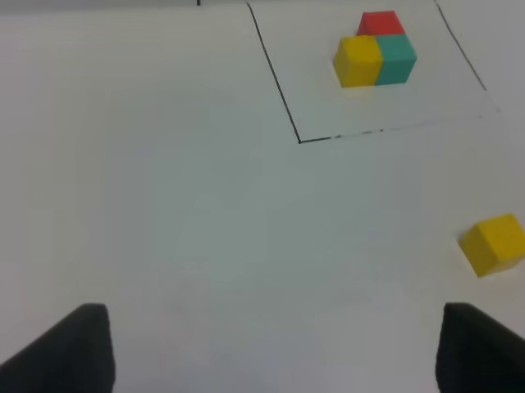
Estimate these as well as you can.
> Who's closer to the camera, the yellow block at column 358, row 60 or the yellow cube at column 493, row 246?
yellow cube
